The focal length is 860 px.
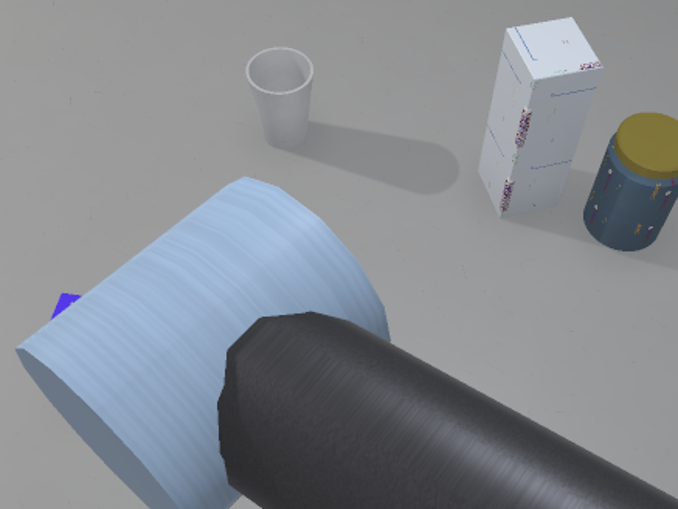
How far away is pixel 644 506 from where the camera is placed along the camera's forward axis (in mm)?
258

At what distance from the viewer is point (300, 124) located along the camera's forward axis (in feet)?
3.021

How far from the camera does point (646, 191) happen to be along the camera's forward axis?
0.783 metres

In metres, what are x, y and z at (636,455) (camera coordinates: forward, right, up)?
(0.739, 0.263, -0.178)

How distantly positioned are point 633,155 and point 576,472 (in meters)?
0.562

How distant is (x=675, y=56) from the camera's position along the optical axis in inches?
40.71

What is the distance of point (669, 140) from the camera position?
0.782 m

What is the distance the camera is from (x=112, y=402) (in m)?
0.300

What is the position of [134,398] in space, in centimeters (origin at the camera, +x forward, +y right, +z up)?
(30.2, -7.1, -5.0)

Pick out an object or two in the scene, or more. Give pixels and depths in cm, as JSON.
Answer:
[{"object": "box", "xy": [537, 114], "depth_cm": 77.0}, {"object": "cup", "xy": [281, 107], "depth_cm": 88.5}, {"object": "jar", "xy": [639, 180], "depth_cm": 77.8}]

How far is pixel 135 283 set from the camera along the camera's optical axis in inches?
13.07

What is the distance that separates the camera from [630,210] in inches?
31.86
